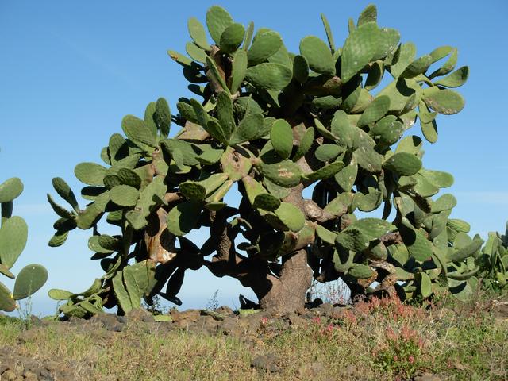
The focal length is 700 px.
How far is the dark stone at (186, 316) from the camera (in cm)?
760.5
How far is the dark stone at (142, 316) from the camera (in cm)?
722.7
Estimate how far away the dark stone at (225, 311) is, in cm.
827.3
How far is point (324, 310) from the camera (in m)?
7.867
